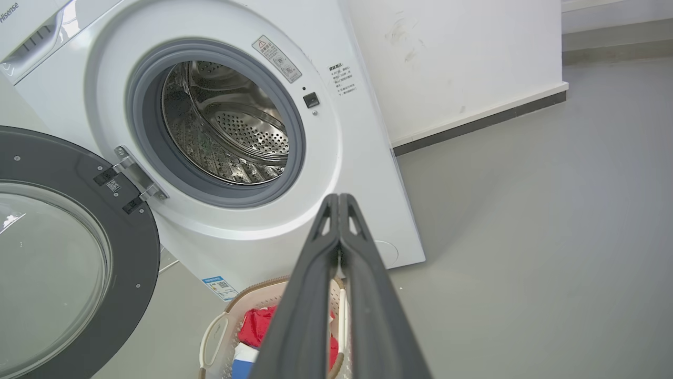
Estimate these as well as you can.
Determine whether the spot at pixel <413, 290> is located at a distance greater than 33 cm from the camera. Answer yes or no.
yes
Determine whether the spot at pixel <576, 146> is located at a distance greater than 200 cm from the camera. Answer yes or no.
no
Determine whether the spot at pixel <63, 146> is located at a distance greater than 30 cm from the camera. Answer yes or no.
yes
